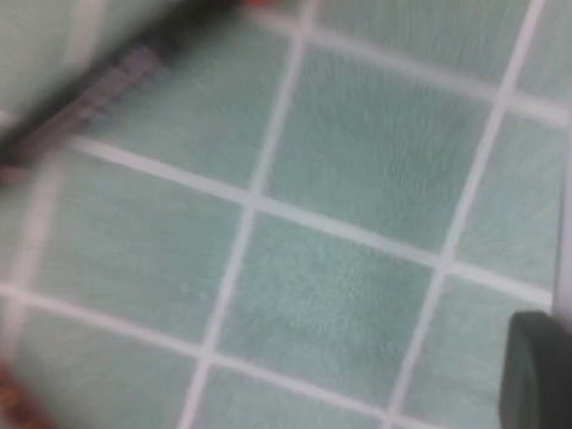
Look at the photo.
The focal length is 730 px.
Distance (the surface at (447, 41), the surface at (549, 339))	107 mm
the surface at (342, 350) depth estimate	197 mm
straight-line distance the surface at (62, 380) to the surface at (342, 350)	77 mm
